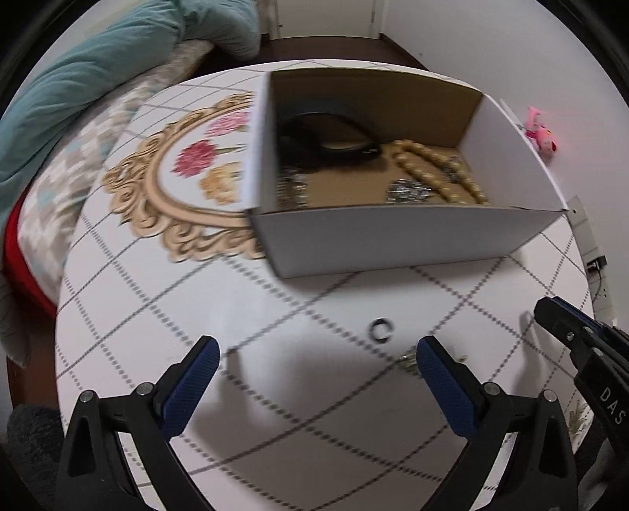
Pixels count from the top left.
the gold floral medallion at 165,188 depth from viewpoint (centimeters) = 16.7
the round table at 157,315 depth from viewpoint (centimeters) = 13.1
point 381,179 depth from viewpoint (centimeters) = 16.5
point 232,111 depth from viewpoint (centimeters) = 20.4
